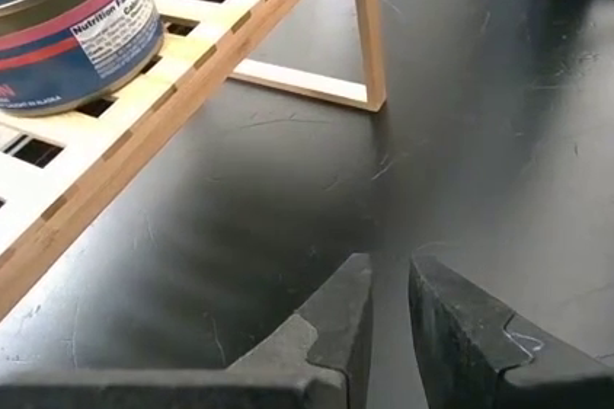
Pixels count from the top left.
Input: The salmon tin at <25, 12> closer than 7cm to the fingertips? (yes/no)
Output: No
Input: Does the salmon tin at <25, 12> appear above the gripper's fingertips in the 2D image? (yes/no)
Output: Yes
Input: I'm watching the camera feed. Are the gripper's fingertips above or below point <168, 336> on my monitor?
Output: Above
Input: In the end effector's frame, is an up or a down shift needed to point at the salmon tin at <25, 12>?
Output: Up
